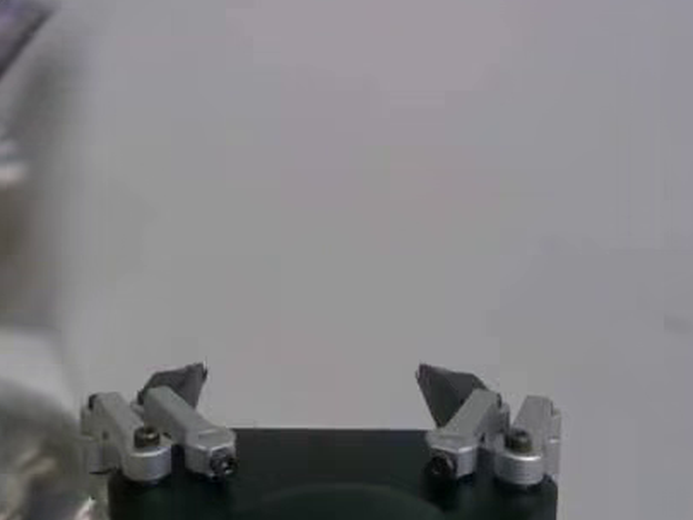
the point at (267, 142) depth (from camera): 598 millimeters
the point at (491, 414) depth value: 180 millimeters
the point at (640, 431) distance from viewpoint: 369 millimeters
